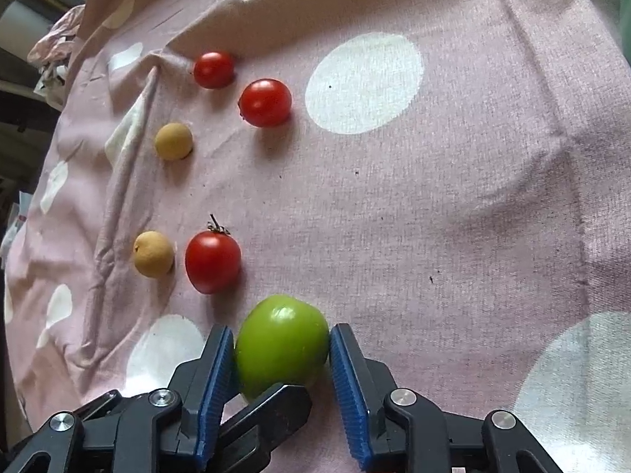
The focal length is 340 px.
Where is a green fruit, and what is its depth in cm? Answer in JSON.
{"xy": [283, 336], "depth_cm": 10.9}
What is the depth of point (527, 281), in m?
0.094
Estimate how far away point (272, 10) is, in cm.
19.2
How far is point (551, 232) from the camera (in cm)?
8.9
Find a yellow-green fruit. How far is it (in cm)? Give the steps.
Position in the image: (153, 251)
Edges: (152, 231), (152, 277)
Size in the image = 277 - 231 = 46 px
Real size: about 2.7 cm
Distance = focal length * real size / size in the image = 340 * 2.7 / 46 = 20.0 cm
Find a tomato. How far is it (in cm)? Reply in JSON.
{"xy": [265, 103], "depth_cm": 17.1}
